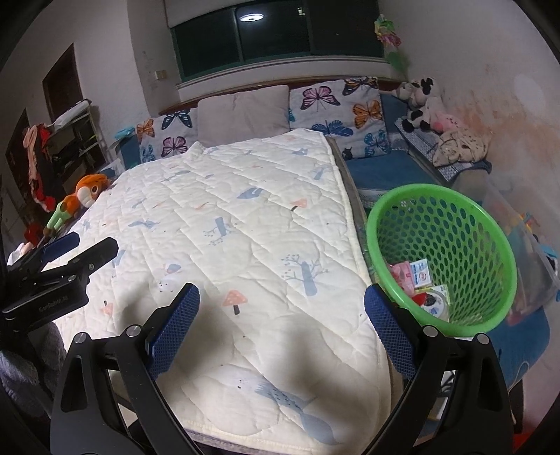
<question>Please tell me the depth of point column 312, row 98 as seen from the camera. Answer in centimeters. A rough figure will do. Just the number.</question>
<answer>104</answer>
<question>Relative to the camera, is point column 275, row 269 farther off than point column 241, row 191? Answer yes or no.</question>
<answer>No</answer>
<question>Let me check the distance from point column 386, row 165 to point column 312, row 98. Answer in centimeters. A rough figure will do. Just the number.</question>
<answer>55</answer>
